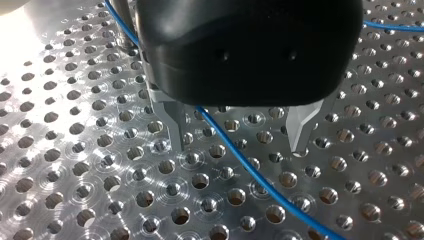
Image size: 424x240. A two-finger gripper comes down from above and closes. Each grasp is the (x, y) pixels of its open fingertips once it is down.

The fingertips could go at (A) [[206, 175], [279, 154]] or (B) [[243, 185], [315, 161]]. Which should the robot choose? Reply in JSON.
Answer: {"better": "A", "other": "slips"}

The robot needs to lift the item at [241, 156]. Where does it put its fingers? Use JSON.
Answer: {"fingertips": [[223, 177], [261, 149]]}

